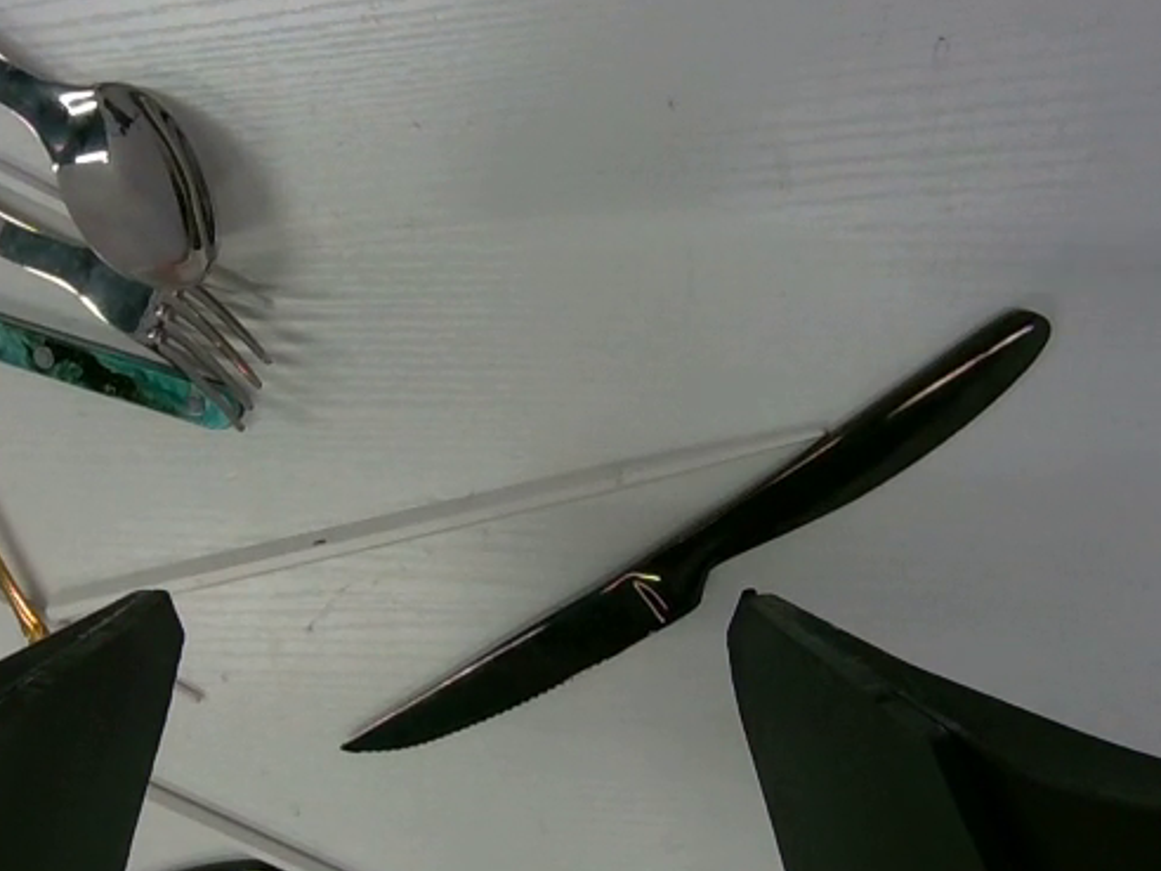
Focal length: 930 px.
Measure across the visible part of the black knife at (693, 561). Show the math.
Actual span ≈ 19.9 cm
Edge pixels: (407, 748), (1048, 331)
Span in the image = √((1048 − 407)² + (748 − 331)²) = 765 px
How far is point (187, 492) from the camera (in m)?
0.270
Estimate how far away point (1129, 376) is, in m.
0.206
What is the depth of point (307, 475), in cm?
26.0
